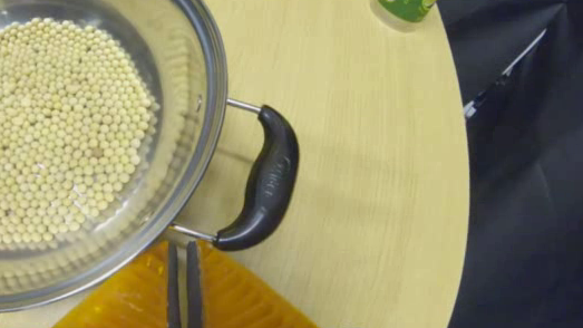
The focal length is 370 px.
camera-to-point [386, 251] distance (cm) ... 25
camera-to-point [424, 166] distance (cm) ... 29
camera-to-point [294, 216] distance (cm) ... 24
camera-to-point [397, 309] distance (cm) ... 24
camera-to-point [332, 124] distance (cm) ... 28
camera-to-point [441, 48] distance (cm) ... 37
